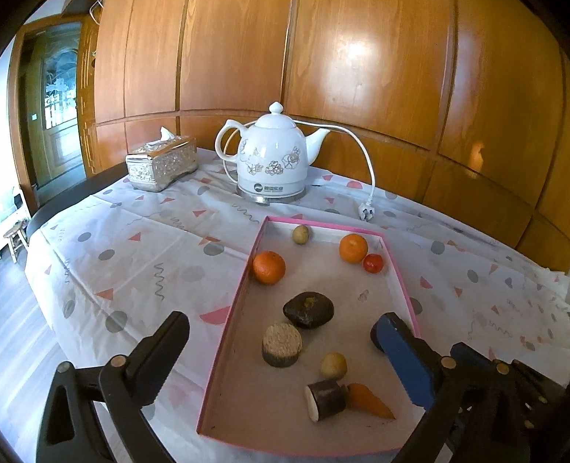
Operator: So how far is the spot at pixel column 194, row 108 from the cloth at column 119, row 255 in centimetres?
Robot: Somewhere around 52.7 cm.
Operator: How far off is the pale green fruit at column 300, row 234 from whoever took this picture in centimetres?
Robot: Estimated at 32.0 cm.
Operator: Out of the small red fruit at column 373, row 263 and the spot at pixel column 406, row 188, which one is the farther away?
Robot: The spot at pixel column 406, row 188 is the more distant one.
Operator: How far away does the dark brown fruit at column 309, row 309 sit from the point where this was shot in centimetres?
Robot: Approximately 20.2 cm.
